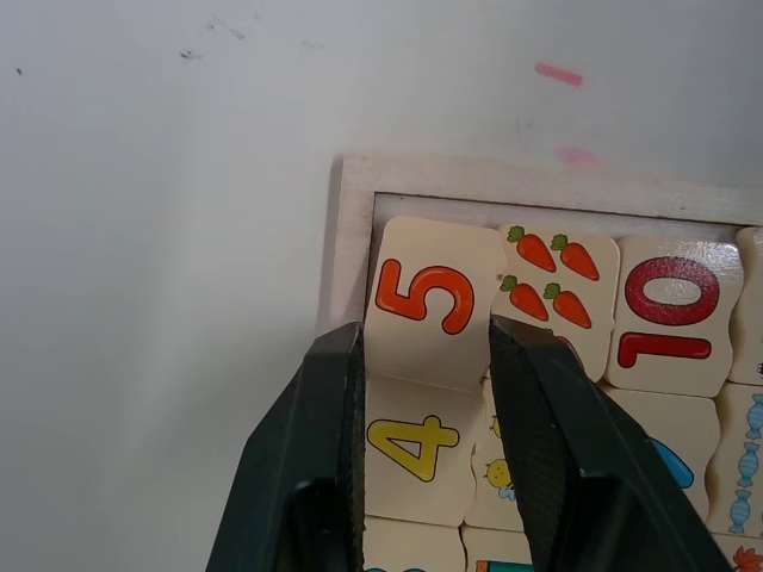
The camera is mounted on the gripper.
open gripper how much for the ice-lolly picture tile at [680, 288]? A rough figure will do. About 3 cm
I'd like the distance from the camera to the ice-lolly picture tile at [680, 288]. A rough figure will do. About 11 cm
